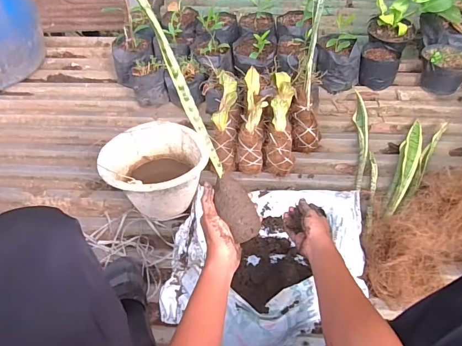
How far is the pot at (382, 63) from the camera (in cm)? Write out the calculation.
Edge pixels: (377, 41), (377, 91)
Physical span ~ 18.0 cm
Span in pixels = 91 - 41 = 50 px
Focal length ~ 350 px
Distance = focal length * physical span / span in pixels = 350 * 18.0 / 50 = 126.0 cm
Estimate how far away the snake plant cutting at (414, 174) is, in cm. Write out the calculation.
Edge pixels: (445, 123), (385, 215)
Physical span ~ 30.9 cm
Span in pixels = sqrt((445 - 385)**2 + (215 - 123)**2) = 110 px
Distance = focal length * physical span / span in pixels = 350 * 30.9 / 110 = 98.3 cm
